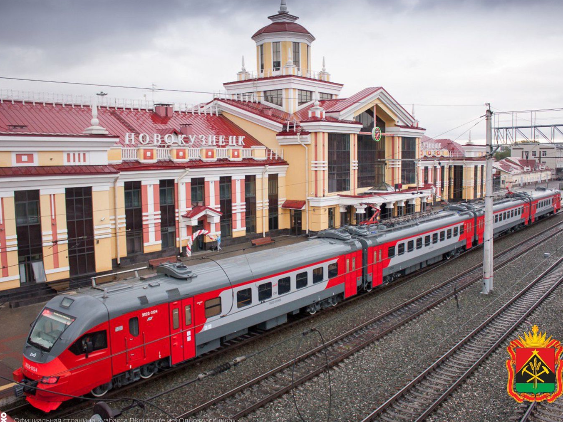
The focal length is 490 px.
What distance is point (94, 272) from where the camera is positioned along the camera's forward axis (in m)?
24.4

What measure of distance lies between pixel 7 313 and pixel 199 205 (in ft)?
44.3

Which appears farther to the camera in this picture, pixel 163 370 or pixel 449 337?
pixel 449 337

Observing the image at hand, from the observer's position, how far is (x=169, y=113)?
3694 centimetres

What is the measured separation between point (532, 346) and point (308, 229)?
2646cm

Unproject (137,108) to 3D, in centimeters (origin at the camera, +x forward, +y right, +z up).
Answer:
(3585, -1058, 755)

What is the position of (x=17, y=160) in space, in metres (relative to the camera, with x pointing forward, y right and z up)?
(21.98, -11.93, 2.29)

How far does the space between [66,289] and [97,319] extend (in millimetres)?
11651

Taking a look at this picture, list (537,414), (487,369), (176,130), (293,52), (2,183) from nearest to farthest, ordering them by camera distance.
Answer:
(537,414)
(487,369)
(2,183)
(176,130)
(293,52)

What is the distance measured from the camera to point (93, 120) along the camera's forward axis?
25.2 metres

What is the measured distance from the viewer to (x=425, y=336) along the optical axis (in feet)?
57.8

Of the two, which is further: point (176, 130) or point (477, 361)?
point (176, 130)

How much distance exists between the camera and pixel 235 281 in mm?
15778

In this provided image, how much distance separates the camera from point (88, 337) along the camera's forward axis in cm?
1221

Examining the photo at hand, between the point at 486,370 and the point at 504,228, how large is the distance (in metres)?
25.3

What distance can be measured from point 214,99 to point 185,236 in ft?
48.9

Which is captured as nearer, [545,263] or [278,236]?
[545,263]

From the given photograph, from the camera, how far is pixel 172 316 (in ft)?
46.2

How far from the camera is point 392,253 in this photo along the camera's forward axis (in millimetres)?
23561

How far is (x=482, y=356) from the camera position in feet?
50.8

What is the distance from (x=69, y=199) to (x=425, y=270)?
62.5 feet

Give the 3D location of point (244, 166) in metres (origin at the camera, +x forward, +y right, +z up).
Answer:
(33.57, -2.58, 3.05)

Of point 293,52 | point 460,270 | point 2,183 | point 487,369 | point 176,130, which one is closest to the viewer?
point 487,369
